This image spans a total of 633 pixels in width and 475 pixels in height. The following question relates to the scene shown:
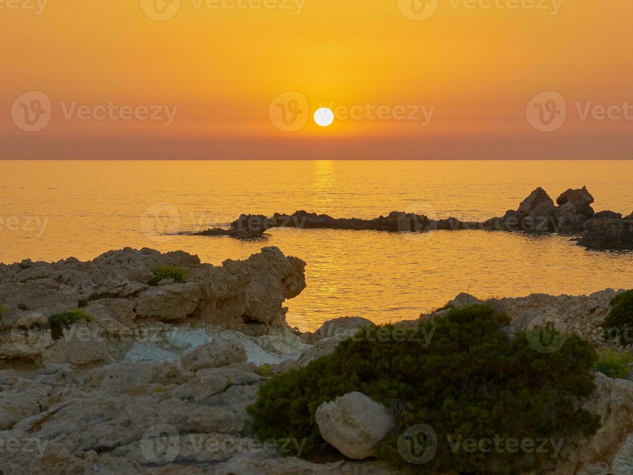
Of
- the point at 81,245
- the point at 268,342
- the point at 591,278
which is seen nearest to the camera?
the point at 268,342

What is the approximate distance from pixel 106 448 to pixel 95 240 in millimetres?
74714

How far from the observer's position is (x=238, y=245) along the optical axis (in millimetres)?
78085

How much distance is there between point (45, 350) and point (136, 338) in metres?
2.42

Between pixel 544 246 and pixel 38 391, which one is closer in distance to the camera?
pixel 38 391

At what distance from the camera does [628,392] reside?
800 centimetres

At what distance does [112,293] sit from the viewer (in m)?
17.0

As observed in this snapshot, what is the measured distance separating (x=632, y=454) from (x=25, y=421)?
9140 millimetres

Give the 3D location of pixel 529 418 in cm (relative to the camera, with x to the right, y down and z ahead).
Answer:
(241, 204, 729)

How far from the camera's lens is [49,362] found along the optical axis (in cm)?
1432

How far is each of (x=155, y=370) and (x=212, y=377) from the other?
1149 millimetres

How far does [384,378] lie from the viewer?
7876 millimetres

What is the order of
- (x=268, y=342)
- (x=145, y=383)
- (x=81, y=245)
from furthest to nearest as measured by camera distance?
(x=81, y=245) → (x=268, y=342) → (x=145, y=383)

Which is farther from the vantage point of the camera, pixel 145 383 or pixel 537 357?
pixel 145 383

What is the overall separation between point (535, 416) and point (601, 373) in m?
1.65

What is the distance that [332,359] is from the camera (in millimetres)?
8647

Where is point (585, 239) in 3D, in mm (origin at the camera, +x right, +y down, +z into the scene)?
(31533, 261, 75292)

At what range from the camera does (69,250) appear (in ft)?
219

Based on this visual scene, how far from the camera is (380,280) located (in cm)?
5239

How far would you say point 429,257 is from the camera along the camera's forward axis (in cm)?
6821

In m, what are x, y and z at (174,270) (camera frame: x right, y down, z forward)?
(-4.05, 0.94, 18.47)

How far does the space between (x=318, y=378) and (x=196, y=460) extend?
1.84 m
